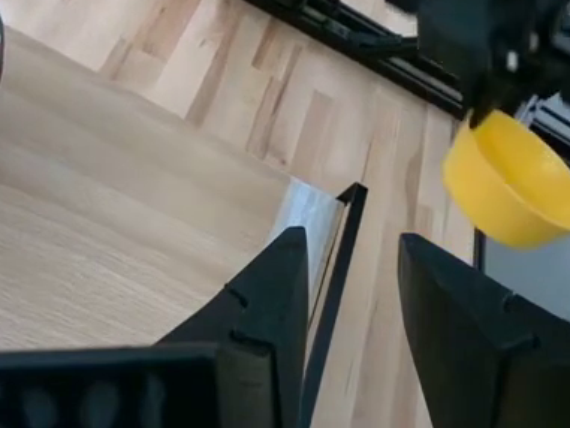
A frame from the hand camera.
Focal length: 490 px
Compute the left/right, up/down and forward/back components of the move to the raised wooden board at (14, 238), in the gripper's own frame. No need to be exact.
Left: 7 in, down: 3 in, forward: 6 in

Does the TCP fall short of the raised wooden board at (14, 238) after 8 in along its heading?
No

